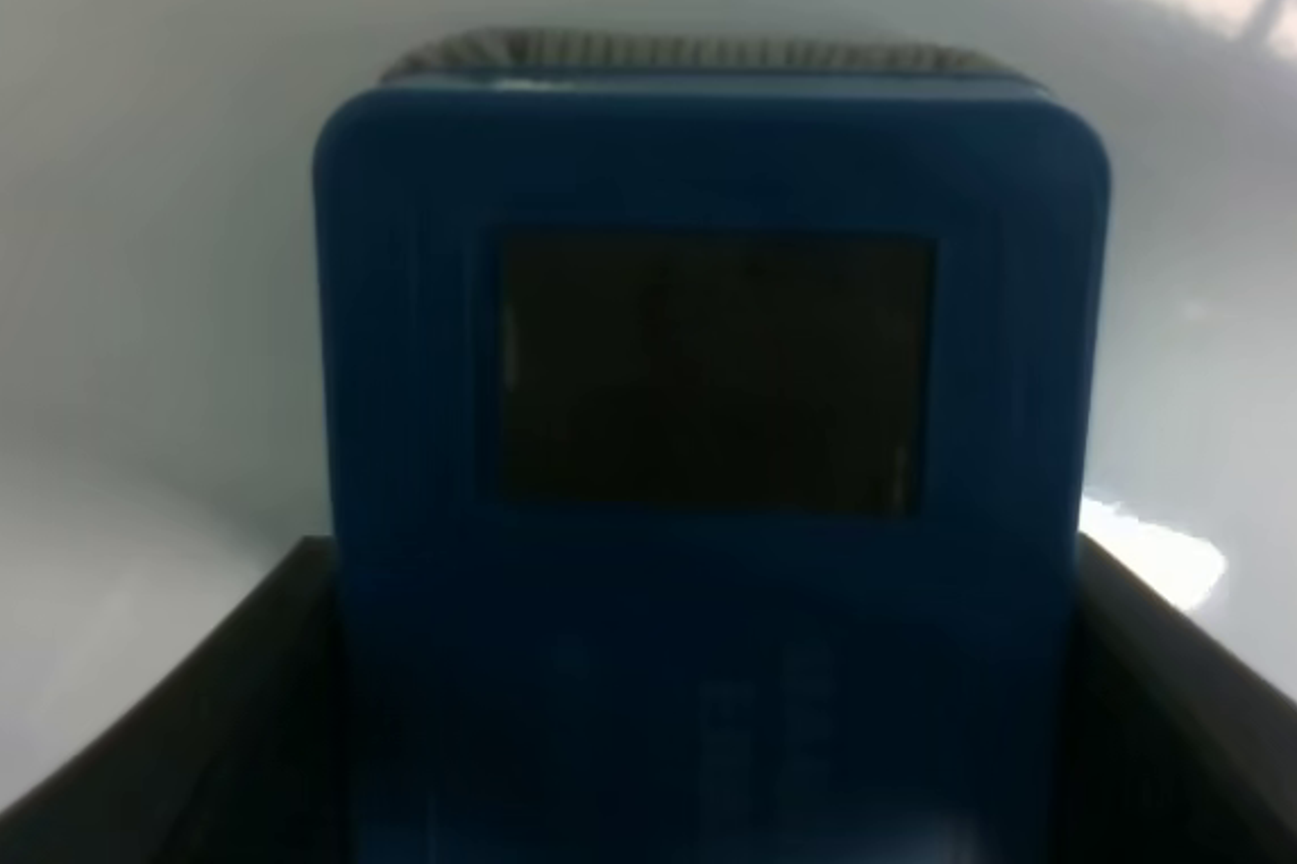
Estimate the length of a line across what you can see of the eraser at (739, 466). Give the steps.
Physical size ≈ 5.2 cm
Opposite edges: (332, 466), (1080, 466)
Size in the image = 1080 - 332 = 748 px
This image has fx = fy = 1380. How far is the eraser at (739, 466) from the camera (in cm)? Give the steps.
Depth = focal length × physical size / size in the image = 1380 × 5.2 / 748 = 9.6 cm
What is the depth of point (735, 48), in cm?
11.3
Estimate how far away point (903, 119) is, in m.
0.091
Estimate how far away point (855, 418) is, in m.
0.096
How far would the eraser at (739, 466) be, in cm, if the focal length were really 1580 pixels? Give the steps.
Depth = focal length × physical size / size in the image = 1580 × 5.2 / 748 = 11.0 cm
